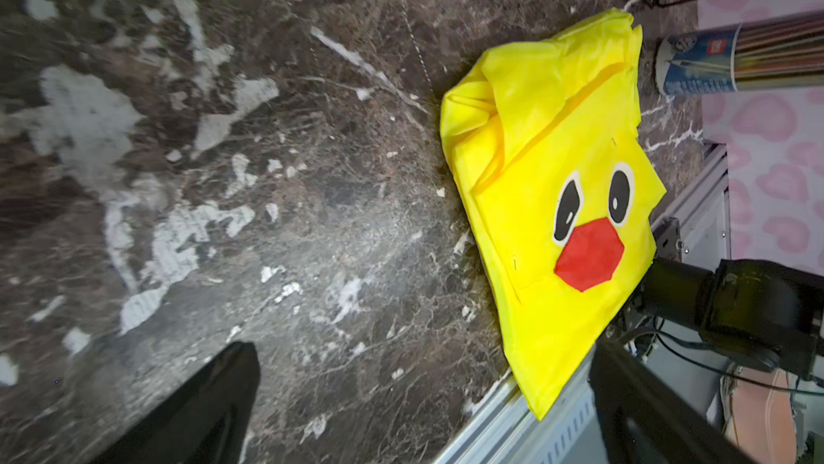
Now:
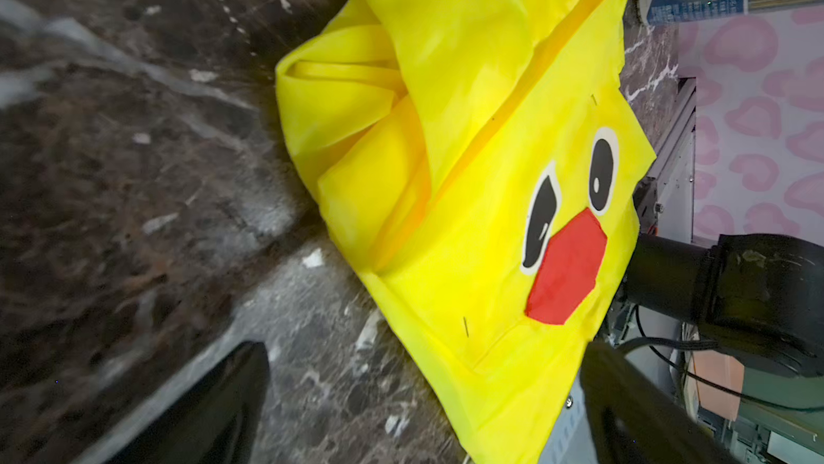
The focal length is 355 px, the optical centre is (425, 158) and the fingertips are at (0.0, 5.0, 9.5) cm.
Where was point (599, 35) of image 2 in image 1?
[608, 96]
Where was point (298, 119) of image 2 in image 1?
[447, 120]
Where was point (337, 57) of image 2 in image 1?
[466, 94]
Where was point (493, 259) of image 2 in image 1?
[535, 221]
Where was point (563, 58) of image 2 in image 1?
[582, 107]
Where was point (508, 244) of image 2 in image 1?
[544, 216]
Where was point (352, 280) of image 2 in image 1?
[456, 210]
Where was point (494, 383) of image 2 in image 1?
[530, 315]
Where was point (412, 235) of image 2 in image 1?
[492, 185]
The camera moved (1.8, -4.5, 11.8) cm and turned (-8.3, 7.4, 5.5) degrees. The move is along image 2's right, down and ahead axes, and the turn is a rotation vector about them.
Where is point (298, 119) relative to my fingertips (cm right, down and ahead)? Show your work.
In image 1: (447, 120)
Lens distortion: small
Corrected for the turn = (447, 120) rotated by (8.3, -7.4, -5.5) degrees = (395, 67)
Shift in x = 395 - 298 = 97 px
Pixels from centre = 395 - 425 = -30 px
Depth = (focal length × move right - pixels from centre × move ahead) / shift = (355 × 1.8 - (-30) × 11.8) / 97 = (639 - (-354)) / 97 = 993 / 97 = 10.2 cm
Right of the camera = (x - centre x) × depth / focal length = (298 - 425) × 10.2 / 355 = -3.6 cm
Down from the camera = (y - centre y) × depth / focal length = (119 - 158) × 10.2 / 355 = -1.1 cm
From the fingertips = (right, down, depth) - fingertips = (-3.6, -1.1, 10.2) - (0.0, 5.0, 9.5) = (-3.6, -6.1, 0.7) cm
Is that point where the fingertips would close? no
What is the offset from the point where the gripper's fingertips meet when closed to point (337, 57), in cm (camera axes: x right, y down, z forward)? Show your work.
In image 1: (466, 94)
Lens distortion: small
Corrected for the turn = (466, 94) rotated by (8.3, -7.4, -5.5) degrees = (412, 38)
Shift in x = 412 - 337 = 75 px
Pixels from centre = 412 - 425 = -13 px
Depth = (focal length × move right - pixels from centre × move ahead) / shift = (355 × 1.8 - (-13) × 11.8) / 75 = (639 - (-153.4)) / 75 = 792.4 / 75 = 10.6 cm
Right of the camera ≈ -2.6 cm
Down from the camera ≈ -2.8 cm
From the fingertips = (right, down, depth) - fingertips = (-2.6, -2.8, 10.6) - (0.0, 5.0, 9.5) = (-2.6, -7.8, 1.1) cm
Is that point where the fingertips would close? no
